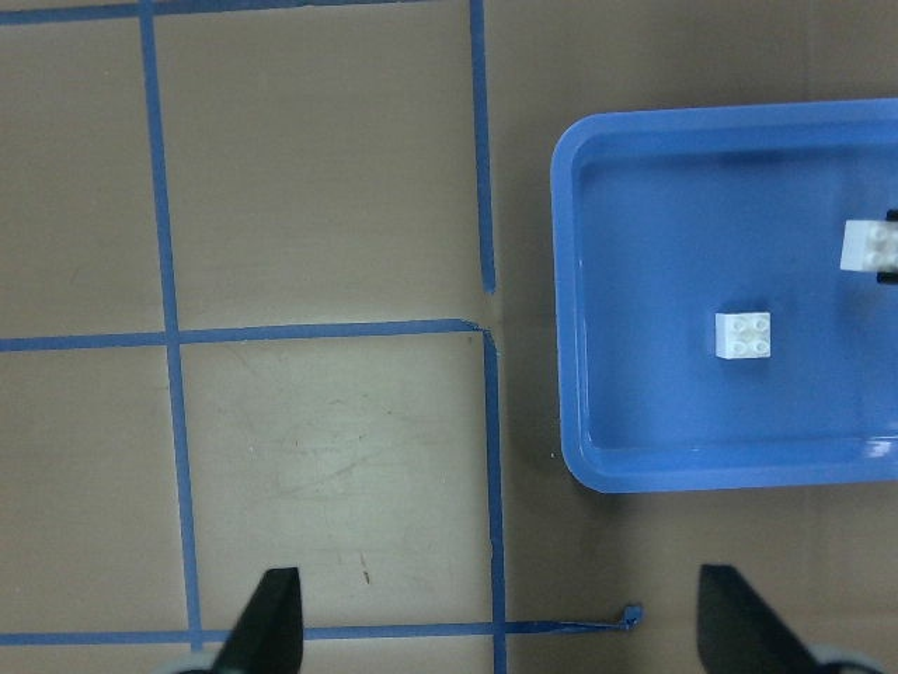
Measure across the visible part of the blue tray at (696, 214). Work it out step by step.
Physical span ≈ 26.2 cm
Opposite edges: (723, 108), (737, 486)
Span in pixels = √((737 - 723)² + (486 - 108)²) = 378 px
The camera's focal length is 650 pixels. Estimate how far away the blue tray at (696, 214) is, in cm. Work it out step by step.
Depth = focal length · physical span / span in pixels = 650 · 26.2 / 378 = 45.1 cm
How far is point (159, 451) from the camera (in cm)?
50.5
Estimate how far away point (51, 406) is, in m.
0.503
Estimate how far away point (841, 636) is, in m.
0.508
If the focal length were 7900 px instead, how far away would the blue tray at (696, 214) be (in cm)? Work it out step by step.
Depth = focal length · physical span / span in pixels = 7900 · 26.2 / 378 = 547.6 cm
